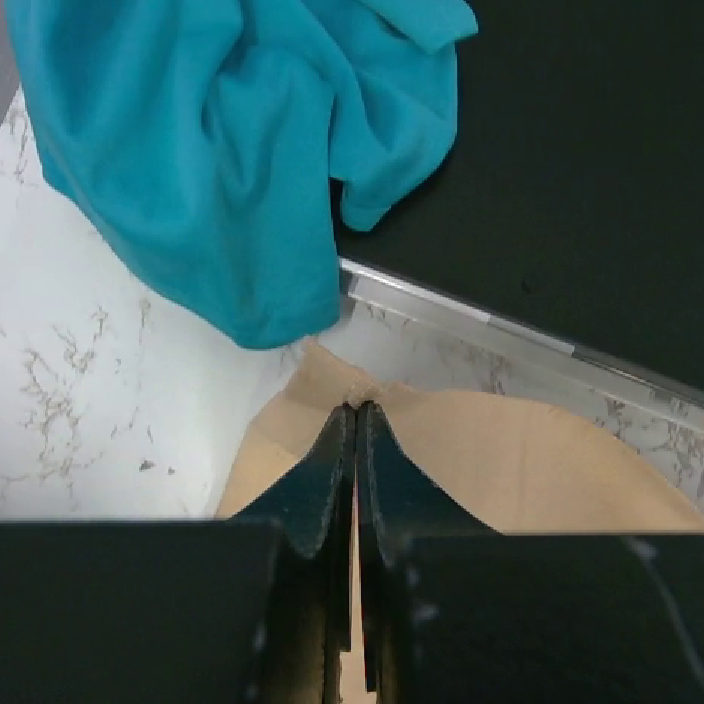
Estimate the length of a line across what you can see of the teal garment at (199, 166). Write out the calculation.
Physical span: about 20.7 cm
Opposite edges: (44, 166), (438, 166)
Span in pixels = 438 - 44 = 394 px
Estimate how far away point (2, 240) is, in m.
0.350
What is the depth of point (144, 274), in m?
0.286
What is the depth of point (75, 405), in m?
0.334
